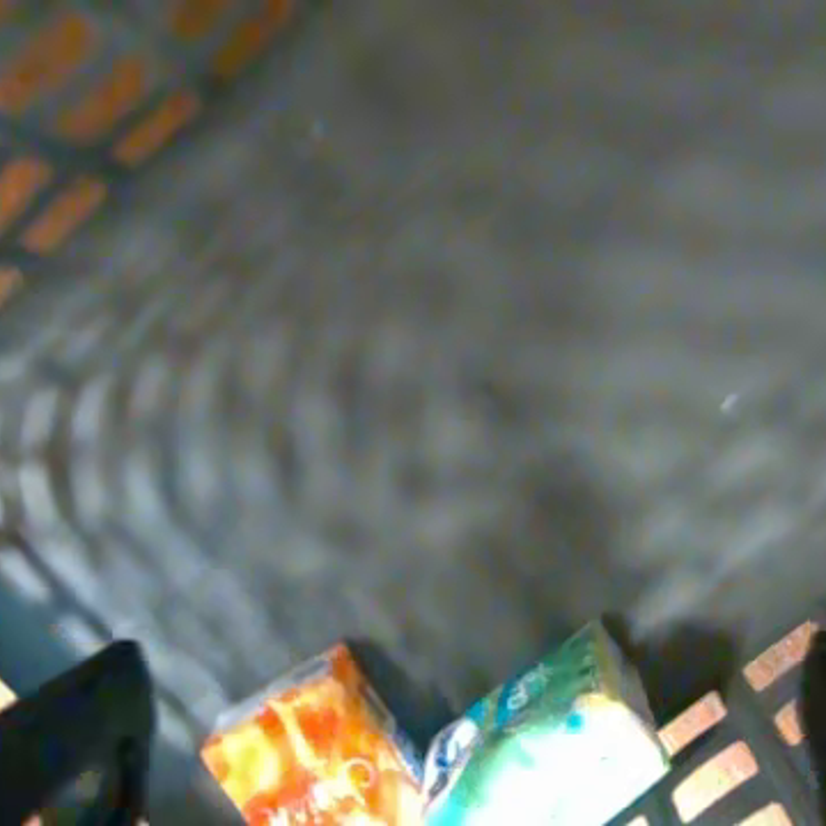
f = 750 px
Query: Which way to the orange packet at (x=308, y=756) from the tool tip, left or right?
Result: Left
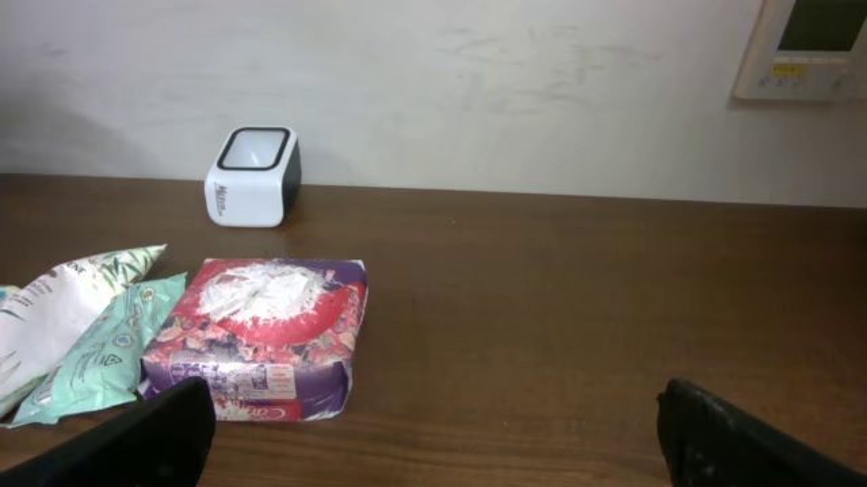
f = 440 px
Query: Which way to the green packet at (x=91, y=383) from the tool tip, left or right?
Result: Left
